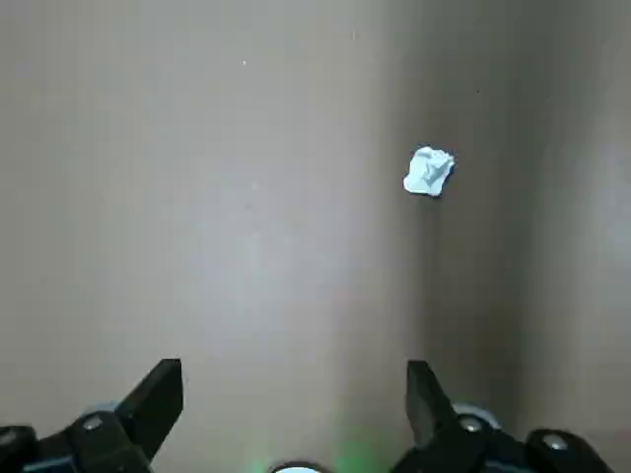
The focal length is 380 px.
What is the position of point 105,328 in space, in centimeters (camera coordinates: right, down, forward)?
(-36.4, 14.9, 65.1)

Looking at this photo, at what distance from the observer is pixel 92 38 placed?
54.4cm

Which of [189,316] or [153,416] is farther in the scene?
[189,316]

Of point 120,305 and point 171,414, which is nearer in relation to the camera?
point 171,414

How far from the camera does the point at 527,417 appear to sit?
65.2cm

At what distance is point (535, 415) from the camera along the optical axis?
0.65m

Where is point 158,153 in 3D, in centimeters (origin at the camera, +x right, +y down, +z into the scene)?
(-24.1, -13.5, 57.8)

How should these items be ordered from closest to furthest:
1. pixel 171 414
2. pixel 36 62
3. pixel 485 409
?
pixel 171 414 < pixel 36 62 < pixel 485 409

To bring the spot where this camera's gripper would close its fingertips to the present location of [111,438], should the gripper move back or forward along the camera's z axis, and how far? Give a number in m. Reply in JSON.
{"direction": "back", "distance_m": 0.065}

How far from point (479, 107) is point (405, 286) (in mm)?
285

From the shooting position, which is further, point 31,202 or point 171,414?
point 31,202

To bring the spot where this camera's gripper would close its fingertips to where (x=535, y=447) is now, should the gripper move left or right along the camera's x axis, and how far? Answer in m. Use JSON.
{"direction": "right", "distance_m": 0.060}

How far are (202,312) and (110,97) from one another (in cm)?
36.0

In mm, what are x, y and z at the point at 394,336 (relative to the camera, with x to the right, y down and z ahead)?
(128, 156, 630)

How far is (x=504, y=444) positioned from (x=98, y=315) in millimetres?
698

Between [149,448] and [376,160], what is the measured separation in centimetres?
50.8

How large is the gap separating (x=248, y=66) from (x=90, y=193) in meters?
0.32

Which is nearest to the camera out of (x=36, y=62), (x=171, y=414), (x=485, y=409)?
(x=171, y=414)

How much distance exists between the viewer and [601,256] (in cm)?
58.2

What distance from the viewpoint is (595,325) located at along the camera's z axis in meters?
0.61

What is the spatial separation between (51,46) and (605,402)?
1.03 metres

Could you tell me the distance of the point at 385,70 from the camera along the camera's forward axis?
21.13 inches

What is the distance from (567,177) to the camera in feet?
1.83

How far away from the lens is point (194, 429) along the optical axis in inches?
27.19

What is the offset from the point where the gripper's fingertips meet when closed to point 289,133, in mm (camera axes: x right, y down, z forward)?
(-33, -210, 407)

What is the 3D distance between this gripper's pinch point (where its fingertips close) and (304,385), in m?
0.54

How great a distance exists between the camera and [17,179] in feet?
1.96
